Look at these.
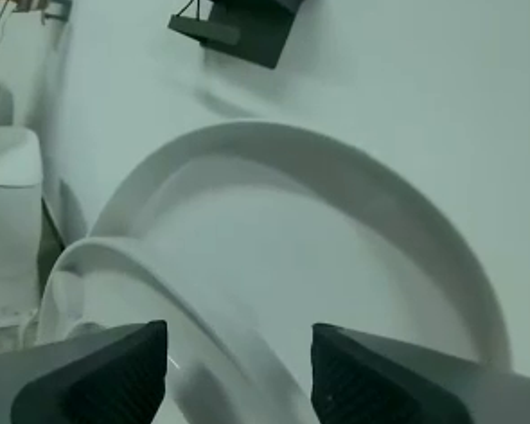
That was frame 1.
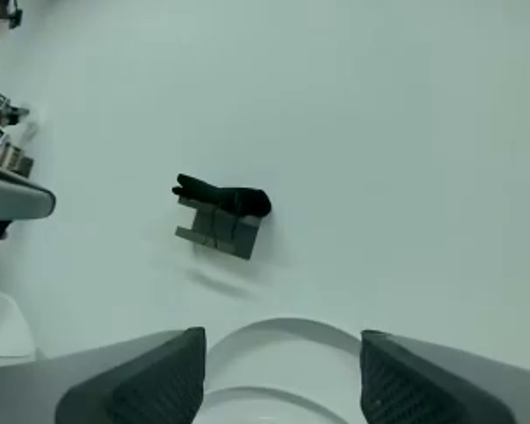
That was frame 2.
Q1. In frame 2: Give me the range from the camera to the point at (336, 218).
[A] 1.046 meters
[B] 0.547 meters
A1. B

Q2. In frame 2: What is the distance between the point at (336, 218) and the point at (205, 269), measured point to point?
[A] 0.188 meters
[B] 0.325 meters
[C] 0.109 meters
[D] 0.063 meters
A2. B

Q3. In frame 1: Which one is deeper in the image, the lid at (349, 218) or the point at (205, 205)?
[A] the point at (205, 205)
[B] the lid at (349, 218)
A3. A

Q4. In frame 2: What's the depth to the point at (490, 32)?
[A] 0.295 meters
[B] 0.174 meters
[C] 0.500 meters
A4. C

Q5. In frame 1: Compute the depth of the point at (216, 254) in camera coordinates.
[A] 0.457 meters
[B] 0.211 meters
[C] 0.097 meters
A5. B

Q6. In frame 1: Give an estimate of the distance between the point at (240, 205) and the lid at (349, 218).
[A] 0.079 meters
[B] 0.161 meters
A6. A

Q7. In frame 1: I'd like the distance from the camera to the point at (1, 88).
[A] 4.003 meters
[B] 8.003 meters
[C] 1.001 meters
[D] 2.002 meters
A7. C

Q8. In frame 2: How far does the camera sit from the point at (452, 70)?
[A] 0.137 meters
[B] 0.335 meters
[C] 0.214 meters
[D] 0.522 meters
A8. D

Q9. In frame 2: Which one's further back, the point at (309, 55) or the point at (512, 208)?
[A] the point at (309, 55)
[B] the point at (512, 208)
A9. A

